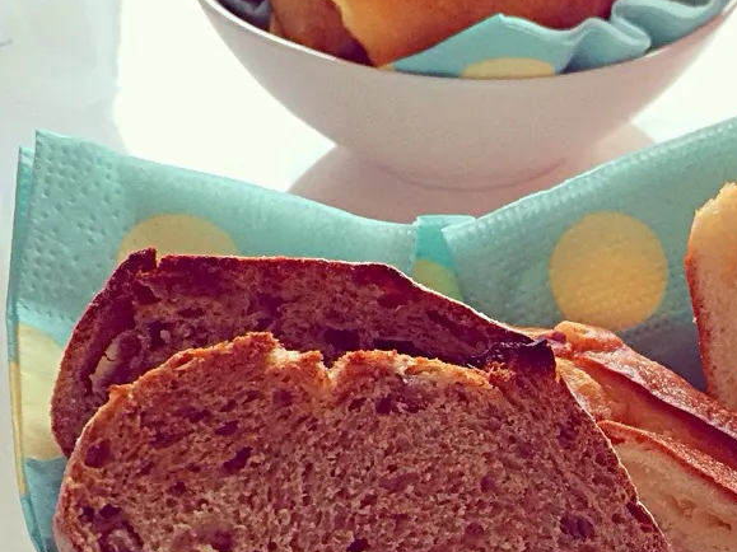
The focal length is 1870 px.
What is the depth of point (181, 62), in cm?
56.7
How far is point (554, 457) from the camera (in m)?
0.315
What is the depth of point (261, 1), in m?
0.490
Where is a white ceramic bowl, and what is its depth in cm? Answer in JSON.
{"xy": [461, 108], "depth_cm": 46.0}
